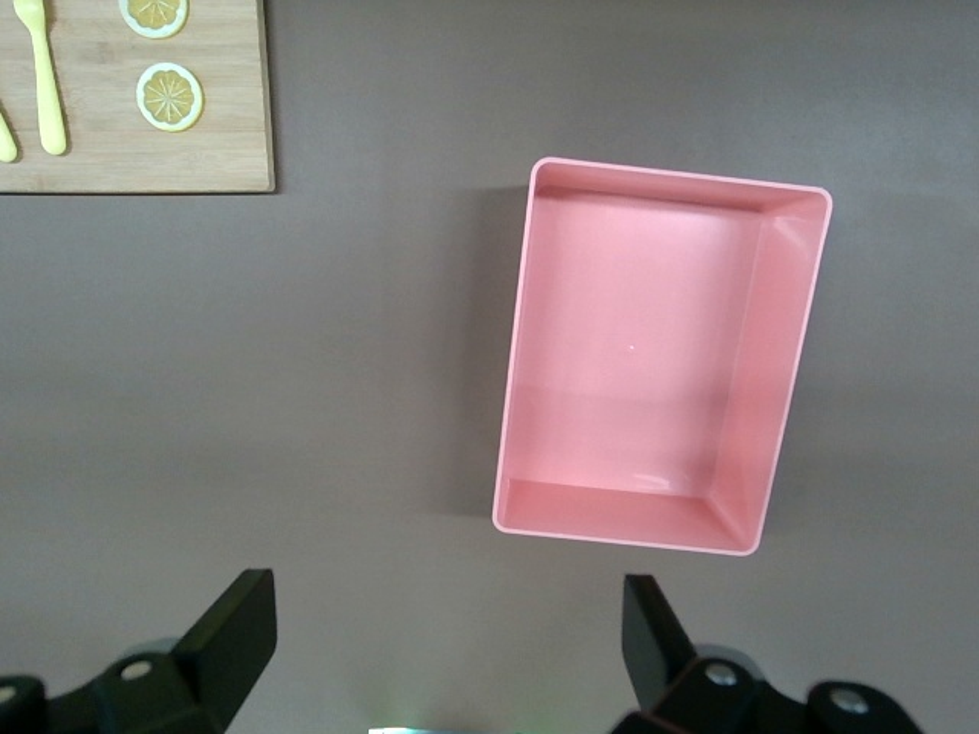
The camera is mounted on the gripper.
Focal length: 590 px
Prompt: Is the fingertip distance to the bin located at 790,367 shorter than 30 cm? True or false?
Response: False

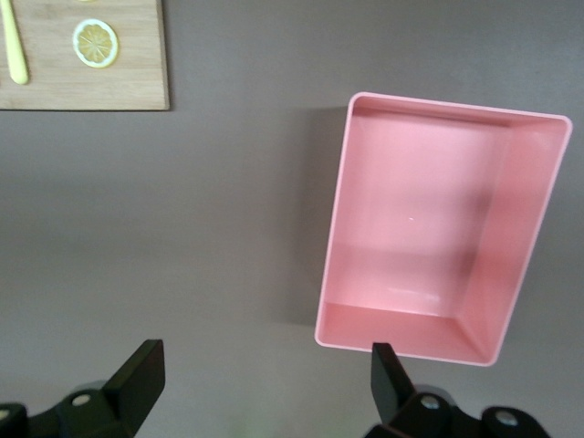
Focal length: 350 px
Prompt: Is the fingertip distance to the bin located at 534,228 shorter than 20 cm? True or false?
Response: False

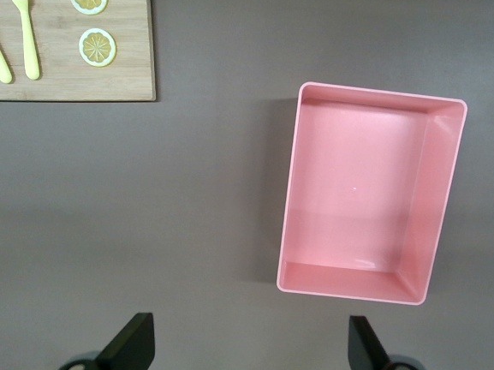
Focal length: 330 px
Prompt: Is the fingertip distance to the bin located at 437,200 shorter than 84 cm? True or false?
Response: True

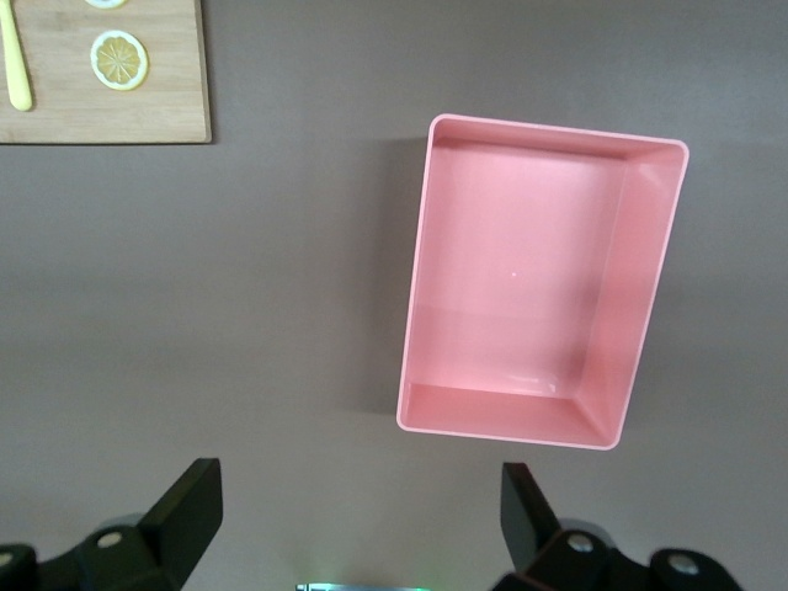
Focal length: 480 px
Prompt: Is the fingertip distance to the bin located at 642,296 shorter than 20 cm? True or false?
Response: False

